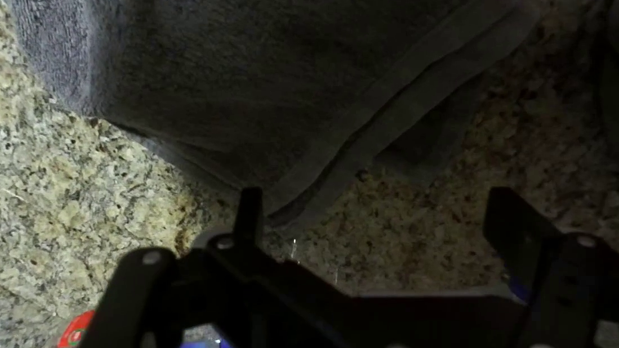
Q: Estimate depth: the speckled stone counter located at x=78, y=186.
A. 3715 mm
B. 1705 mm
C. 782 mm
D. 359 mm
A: D
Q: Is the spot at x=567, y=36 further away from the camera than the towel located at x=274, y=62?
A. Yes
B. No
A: A
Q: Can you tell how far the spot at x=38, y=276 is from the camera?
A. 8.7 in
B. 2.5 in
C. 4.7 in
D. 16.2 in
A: D
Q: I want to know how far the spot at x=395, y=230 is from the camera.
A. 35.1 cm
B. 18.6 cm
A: A
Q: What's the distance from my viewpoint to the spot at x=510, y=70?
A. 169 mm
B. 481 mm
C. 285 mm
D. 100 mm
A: C
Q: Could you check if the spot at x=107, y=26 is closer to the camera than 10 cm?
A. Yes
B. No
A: B
